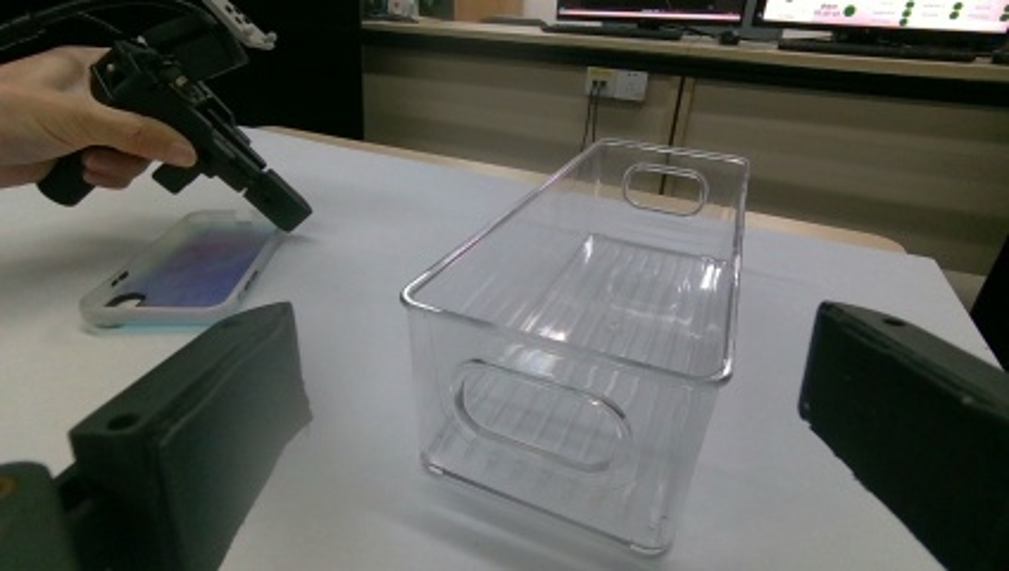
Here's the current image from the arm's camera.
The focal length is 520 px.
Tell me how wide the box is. Around 3.9 in across.
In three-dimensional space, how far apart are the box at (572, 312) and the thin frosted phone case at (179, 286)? That's roughly 9.0 in.
